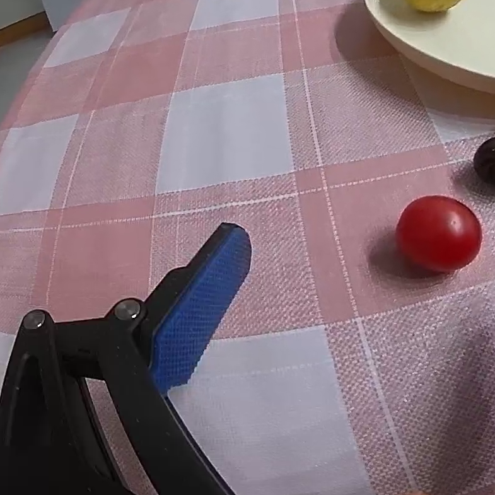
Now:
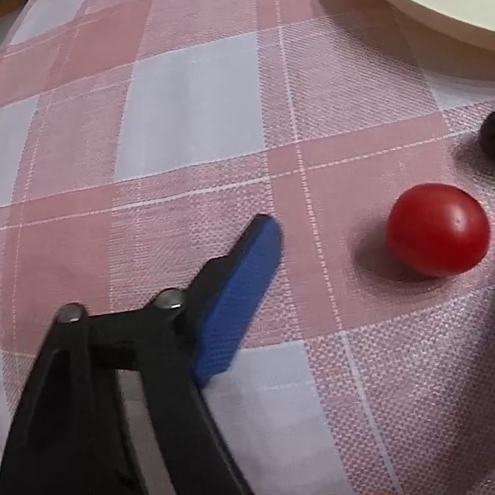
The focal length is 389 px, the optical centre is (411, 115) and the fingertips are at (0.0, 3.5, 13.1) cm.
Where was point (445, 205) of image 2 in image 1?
[445, 212]
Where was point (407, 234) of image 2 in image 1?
[412, 237]
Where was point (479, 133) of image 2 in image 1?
[474, 160]
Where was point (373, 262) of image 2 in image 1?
[384, 261]
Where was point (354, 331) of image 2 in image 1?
[367, 318]
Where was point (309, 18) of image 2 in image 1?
[329, 63]
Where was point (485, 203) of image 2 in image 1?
[479, 215]
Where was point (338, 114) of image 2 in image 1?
[355, 144]
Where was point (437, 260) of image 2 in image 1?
[437, 258]
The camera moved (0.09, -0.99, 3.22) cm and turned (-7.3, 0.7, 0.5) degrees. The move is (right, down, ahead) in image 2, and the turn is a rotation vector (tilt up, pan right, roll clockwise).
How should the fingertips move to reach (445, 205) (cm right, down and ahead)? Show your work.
In image 1: (445, 212)
Lens distortion: small
With the camera's turn undone = (445, 212) rotated by (7.3, -0.7, -0.5) degrees = (440, 160)
Disparity in y = 160 - 205 = -45 px
Pixels from centre = 160 - 115 = 45 px
Depth = (focal length * move down - pixels from centre * move ahead) / disparity = (389 * (-0.99) - 45 * 3.22) / (-45) = (-385.11 - 144.9) / (-45) = -530.01 / (-45) = 11.8 cm
Right of the camera = (x - centre x) * depth / focal length = (445 - 411) * 11.8 / 389 = 1.0 cm
Down from the camera = (y - centre y) * depth / focal length = (205 - 115) * 11.8 / 389 = 2.7 cm
Offset = (right, down, depth) - fingertips = (1.0, 2.7, 11.8) - (0.0, 3.5, 13.1) = (1.0, -0.8, -1.3) cm
Between the fingers? maybe
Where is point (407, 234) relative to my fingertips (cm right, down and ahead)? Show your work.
In image 1: (412, 237)
Lens distortion: small
With the camera's turn undone = (412, 237) rotated by (7.3, -0.7, -0.5) degrees = (408, 184)
Disparity in y = 184 - 234 = -50 px
Pixels from centre = 184 - 115 = 69 px
Depth = (focal length * move down - pixels from centre * move ahead) / disparity = (389 * (-0.99) - 69 * 3.22) / (-50) = (-385.11 - 222.18) / (-50) = -607.29 / (-50) = 12.1 cm
Right of the camera = (x - centre x) * depth / focal length = (407 - 411) * 12.1 / 389 = -0.1 cm
Down from the camera = (y - centre y) * depth / focal length = (234 - 115) * 12.1 / 389 = 3.7 cm
Offset = (right, down, depth) - fingertips = (-0.1, 3.7, 12.1) - (0.0, 3.5, 13.1) = (-0.1, 0.2, -1.0) cm
Between the fingers? yes
